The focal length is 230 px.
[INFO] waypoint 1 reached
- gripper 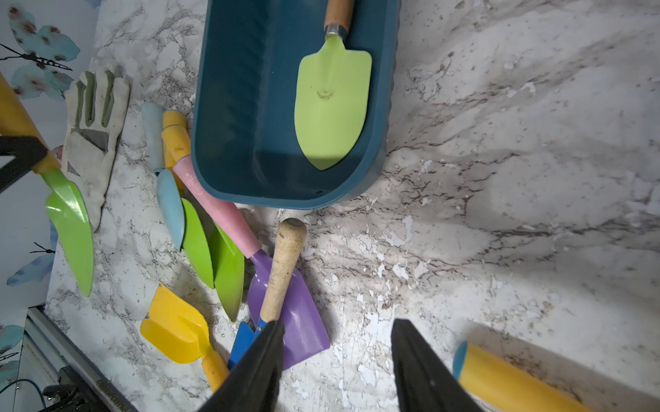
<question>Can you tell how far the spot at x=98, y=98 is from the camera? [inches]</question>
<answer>15.1 inches</answer>
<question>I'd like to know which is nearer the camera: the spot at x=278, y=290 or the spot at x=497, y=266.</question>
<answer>the spot at x=497, y=266</answer>
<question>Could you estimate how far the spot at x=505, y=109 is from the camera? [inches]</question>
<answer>6.3 inches</answer>
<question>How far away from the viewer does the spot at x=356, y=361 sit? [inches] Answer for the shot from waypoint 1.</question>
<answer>7.4 inches</answer>
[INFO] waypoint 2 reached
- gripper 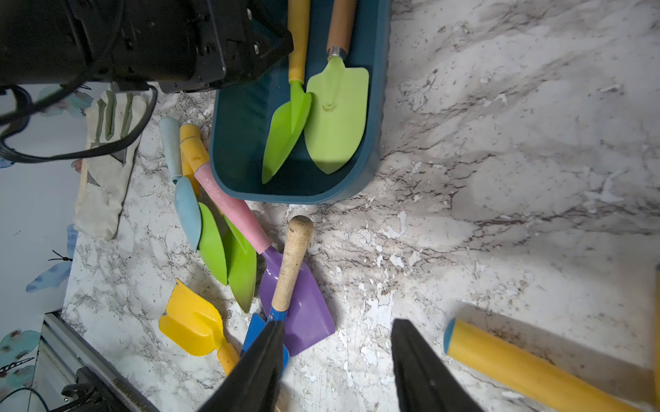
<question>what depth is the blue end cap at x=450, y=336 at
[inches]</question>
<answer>6.3 inches</answer>
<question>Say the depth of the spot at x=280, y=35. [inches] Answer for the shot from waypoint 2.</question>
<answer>7.9 inches</answer>
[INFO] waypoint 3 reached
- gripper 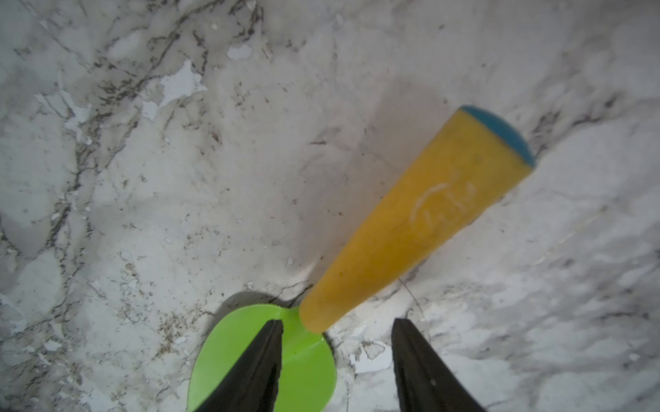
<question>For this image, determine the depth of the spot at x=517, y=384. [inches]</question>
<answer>4.7 inches</answer>
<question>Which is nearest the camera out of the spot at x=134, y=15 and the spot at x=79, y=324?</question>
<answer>the spot at x=134, y=15</answer>
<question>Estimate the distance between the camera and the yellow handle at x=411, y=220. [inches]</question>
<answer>2.8 inches</answer>
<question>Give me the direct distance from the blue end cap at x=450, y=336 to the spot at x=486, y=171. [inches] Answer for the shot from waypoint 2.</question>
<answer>4.7 inches</answer>
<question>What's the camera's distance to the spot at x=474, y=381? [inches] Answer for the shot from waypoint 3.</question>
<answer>4.8 inches</answer>
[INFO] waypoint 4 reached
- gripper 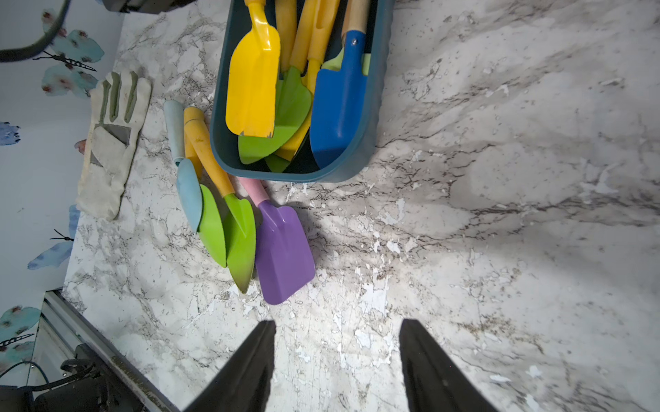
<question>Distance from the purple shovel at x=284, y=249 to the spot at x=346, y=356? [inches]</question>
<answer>4.5 inches</answer>
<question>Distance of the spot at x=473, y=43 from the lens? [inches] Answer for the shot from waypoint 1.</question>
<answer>6.7 inches</answer>
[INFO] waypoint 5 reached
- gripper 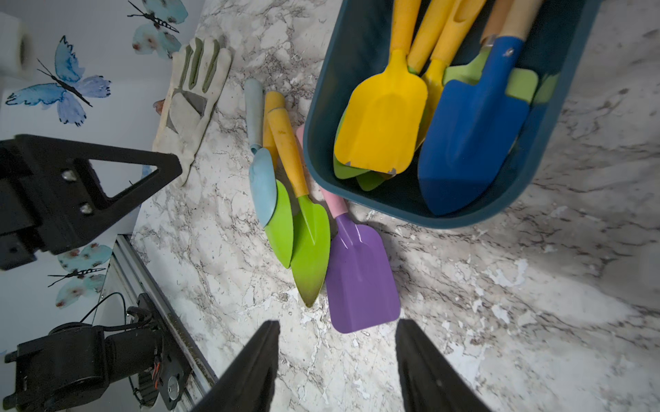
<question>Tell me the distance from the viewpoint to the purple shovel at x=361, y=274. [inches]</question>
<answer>8.8 inches</answer>
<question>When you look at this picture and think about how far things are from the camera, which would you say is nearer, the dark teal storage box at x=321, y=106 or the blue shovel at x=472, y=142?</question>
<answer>the blue shovel</answer>
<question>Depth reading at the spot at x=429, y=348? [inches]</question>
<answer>3.0 inches</answer>
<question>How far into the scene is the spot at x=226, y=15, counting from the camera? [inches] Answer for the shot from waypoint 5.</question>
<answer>16.9 inches</answer>
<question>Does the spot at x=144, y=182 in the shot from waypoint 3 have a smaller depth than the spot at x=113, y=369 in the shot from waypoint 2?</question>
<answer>yes</answer>
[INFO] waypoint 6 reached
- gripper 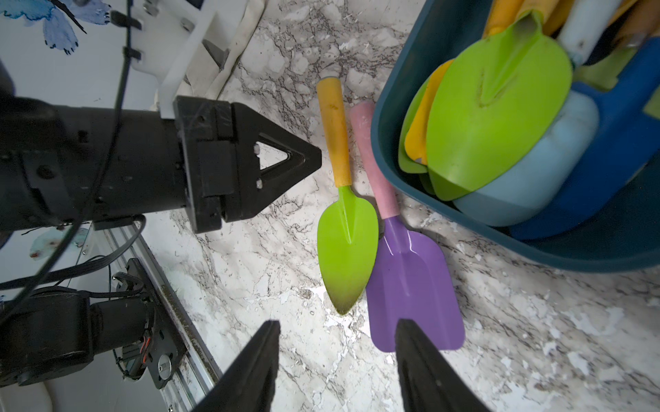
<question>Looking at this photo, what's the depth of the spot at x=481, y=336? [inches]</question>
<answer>6.9 inches</answer>
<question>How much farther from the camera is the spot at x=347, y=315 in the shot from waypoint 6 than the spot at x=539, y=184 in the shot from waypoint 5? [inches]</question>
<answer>2.2 inches</answer>
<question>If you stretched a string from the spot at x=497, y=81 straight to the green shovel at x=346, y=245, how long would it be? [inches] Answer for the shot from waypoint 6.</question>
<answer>6.5 inches</answer>
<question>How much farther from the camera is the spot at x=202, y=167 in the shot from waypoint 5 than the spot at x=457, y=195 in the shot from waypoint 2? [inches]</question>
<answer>8.6 inches</answer>
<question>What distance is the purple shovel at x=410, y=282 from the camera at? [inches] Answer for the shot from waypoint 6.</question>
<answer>7.8 inches</answer>
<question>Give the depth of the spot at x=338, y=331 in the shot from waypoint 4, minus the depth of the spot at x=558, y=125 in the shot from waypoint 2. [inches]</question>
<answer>2.2 inches</answer>
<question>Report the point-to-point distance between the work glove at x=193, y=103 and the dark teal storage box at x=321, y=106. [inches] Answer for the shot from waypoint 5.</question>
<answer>13.3 inches</answer>
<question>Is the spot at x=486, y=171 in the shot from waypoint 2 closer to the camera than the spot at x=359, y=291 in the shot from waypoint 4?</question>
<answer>yes</answer>
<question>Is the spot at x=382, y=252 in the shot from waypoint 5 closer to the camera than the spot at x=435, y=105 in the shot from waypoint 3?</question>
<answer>no</answer>
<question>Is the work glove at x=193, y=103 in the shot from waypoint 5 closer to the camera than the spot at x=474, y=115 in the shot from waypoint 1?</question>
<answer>no</answer>
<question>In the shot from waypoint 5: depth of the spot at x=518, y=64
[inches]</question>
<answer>6.8 inches</answer>
